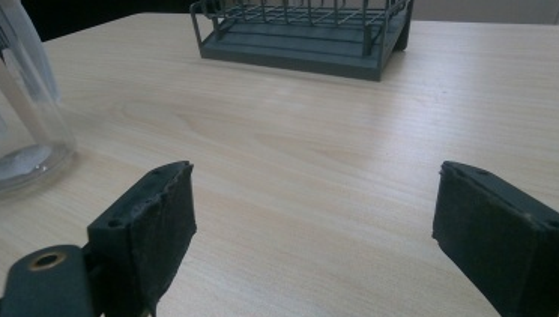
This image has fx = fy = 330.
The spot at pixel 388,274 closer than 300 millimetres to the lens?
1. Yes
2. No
1. Yes
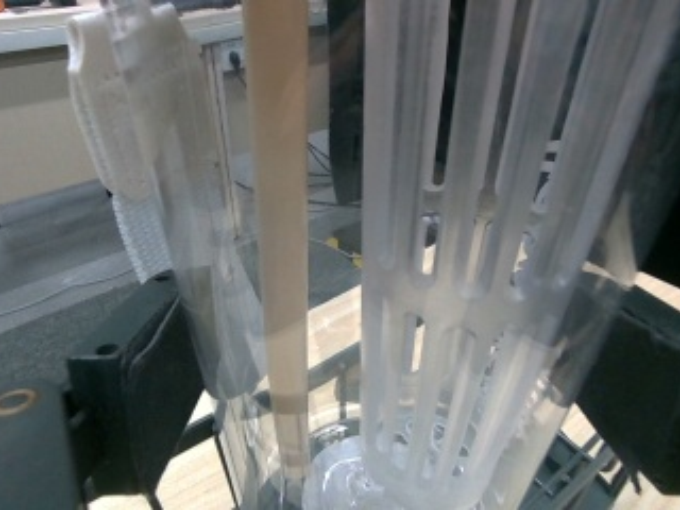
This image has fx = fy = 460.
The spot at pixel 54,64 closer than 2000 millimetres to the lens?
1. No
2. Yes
2. Yes
